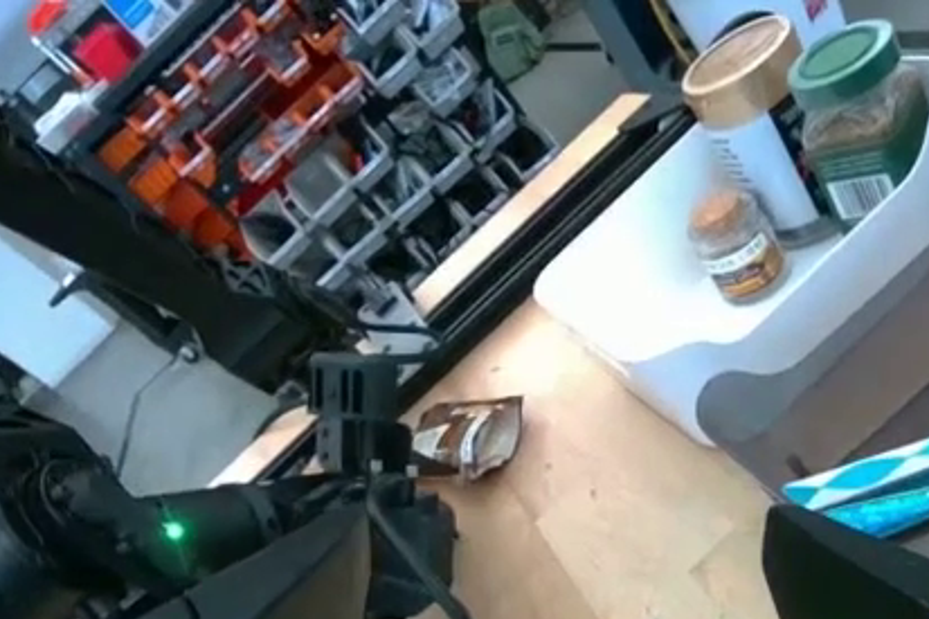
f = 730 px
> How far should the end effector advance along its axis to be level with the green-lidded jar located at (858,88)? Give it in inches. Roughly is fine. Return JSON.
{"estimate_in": 9}
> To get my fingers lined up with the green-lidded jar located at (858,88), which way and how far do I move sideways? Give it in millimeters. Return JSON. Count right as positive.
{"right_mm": 144}
